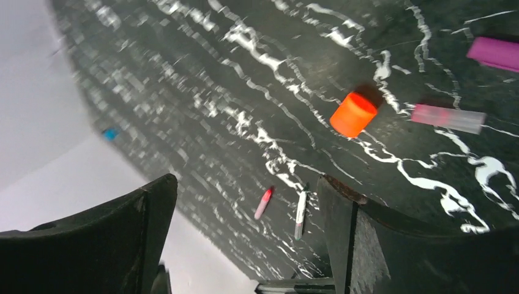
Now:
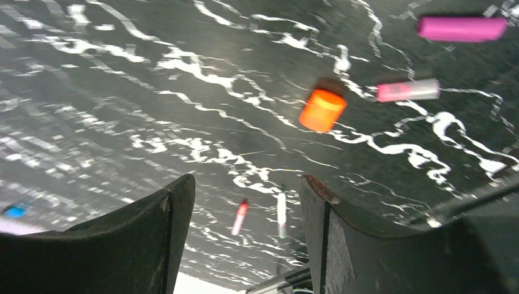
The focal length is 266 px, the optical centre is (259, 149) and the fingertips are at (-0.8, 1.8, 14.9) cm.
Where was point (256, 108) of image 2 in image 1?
[295, 97]
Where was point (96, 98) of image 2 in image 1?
[176, 54]
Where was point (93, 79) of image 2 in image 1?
[177, 38]
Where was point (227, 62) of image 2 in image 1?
[278, 45]
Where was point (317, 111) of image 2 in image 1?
[348, 115]
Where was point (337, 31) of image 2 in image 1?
[382, 35]
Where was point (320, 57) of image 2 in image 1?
[361, 59]
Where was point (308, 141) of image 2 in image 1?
[337, 145]
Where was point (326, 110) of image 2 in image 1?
[356, 116]
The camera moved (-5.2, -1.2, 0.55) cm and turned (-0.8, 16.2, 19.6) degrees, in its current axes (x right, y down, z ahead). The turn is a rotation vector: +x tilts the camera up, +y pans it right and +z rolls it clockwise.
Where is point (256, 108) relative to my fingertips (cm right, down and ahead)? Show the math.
In image 1: (295, 97)
Lens distortion: small
With the camera's turn undone = (295, 97) rotated by (0.8, -16.2, -19.6) degrees = (200, 96)
Parallax in x = 200 - 256 = -56 px
Pixels from centre = 200 - 259 = -59 px
Depth = (focal length * move right - pixels from centre * move ahead) / parallax = (266 * (-5.2) - (-59) * 0.55) / (-56) = (-1383.2 - (-32.45)) / (-56) = -1350.75 / (-56) = 24.1 cm
Right of the camera = (x - centre x) * depth / focal length = (256 - 259) * 24.1 / 266 = -0.3 cm
Down from the camera = (y - centre y) * depth / focal length = (108 - 149) * 24.1 / 266 = -3.7 cm
Offset = (right, down, depth) - fingertips = (-0.3, -3.7, 24.1) - (-0.8, 1.8, 14.9) = (0.5, -5.5, 9.2) cm
Between the fingers? no
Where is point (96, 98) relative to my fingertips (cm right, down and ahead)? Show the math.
In image 1: (176, 54)
Lens distortion: small
With the camera's turn undone = (176, 54) rotated by (0.8, -16.2, -19.6) degrees = (49, 87)
Parallax in x = 49 - 96 = -47 px
Pixels from centre = 49 - 259 = -210 px
Depth = (focal length * move right - pixels from centre * move ahead) / parallax = (266 * (-5.2) - (-210) * 0.55) / (-47) = (-1383.2 - (-115.5)) / (-47) = -1267.7 / (-47) = 27.0 cm
Right of the camera ~ -16.8 cm
Down from the camera ~ -5.2 cm
Offset = (right, down, depth) - fingertips = (-16.8, -5.2, 27.0) - (-0.8, 1.8, 14.9) = (-16.0, -7.0, 12.1) cm
Between the fingers? no
